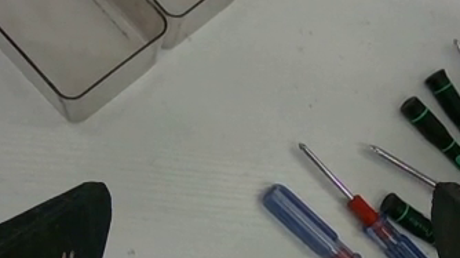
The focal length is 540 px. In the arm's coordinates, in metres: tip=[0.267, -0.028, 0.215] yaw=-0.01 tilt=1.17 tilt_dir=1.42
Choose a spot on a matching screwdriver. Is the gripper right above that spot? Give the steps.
Matching screwdriver: at (398, 247)
Where the gripper would land: (174, 242)
Offset right in the picture ≈ 0.156 m
Offset up in the picture ≈ -0.001 m
Picture right, in the arm's axes = (cos(yaw), sin(yaw)) = (cos(-0.01), sin(-0.01)) = (1.000, -0.010)
Picture up, in the arm's axes = (-sin(yaw), cos(yaw)) = (0.010, 1.000)
Move = offset right · picture right + offset up · picture up = 0.156 · (1.000, -0.010) + (-0.001) · (0.010, 1.000) = (0.156, -0.003) m
Target = tip + move = (0.267, -0.028) + (0.156, -0.003) = (0.423, -0.031) m
Length of the move = √(0.156² + (-0.003)²) = 0.156 m
Lined up (within 0.02 m)? 0.156 ≥ 0.02, so no
